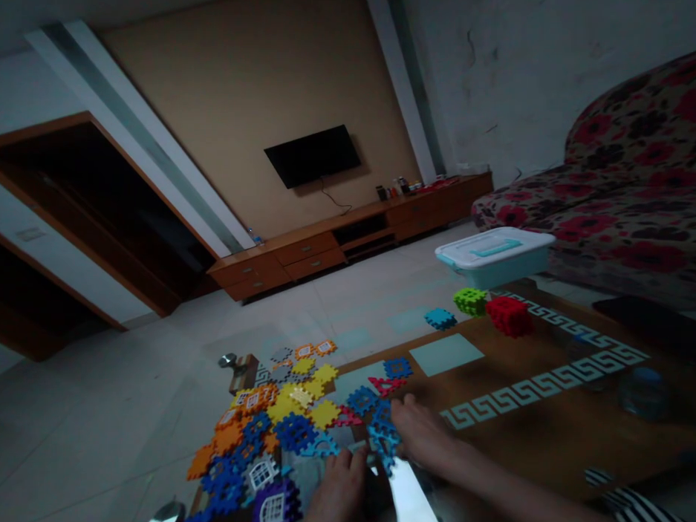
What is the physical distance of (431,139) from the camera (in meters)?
2.260

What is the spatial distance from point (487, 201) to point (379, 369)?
1.148 metres

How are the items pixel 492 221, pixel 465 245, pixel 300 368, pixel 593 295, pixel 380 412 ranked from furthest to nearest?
pixel 492 221 > pixel 593 295 > pixel 465 245 > pixel 300 368 > pixel 380 412

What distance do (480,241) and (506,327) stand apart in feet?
1.135

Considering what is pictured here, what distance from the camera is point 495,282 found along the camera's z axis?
0.667 metres

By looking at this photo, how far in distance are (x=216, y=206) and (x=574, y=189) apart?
2.318 m

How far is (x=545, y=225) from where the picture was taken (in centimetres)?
102.3

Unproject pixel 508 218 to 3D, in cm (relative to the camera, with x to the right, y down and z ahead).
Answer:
(73.1, -25.9, 110.6)

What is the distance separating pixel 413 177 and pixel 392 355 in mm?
2315

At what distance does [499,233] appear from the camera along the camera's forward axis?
0.736 meters

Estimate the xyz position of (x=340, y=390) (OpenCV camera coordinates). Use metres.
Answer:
(-0.016, 0.348, 0.489)

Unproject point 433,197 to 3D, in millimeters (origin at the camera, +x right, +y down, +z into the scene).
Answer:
(728, -722, 2026)

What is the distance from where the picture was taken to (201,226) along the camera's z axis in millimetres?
1959

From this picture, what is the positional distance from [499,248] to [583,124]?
47.91 inches

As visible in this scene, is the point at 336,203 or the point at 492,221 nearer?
the point at 492,221

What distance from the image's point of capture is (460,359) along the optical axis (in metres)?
0.494

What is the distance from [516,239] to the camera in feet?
2.201

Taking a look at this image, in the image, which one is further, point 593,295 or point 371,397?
point 593,295

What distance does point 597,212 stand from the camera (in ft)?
3.076

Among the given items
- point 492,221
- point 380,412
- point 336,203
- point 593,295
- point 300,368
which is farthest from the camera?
point 336,203

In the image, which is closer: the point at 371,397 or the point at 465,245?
the point at 371,397

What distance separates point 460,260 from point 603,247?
2.031 feet

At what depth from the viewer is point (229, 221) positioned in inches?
79.11
